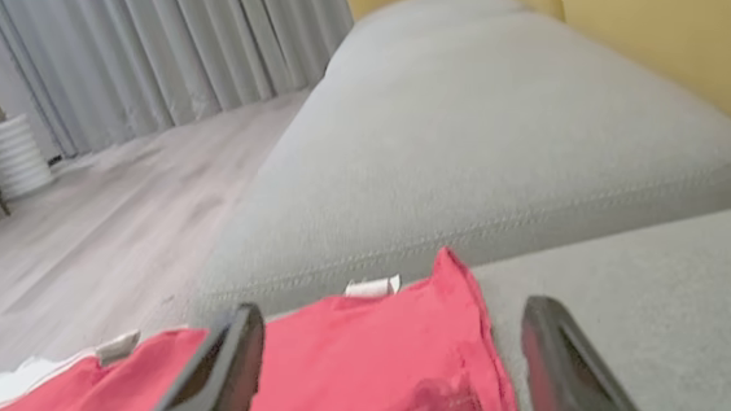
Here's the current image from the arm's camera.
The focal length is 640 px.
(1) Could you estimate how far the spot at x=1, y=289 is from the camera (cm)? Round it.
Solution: 194 centimetres
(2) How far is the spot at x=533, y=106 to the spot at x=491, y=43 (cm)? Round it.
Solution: 45 centimetres
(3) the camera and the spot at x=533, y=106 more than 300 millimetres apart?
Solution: yep
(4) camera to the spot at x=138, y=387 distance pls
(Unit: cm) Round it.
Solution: 35 centimetres
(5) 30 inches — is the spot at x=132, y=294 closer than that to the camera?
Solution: nope
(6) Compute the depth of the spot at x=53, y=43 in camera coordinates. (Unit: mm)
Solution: 3696 millimetres
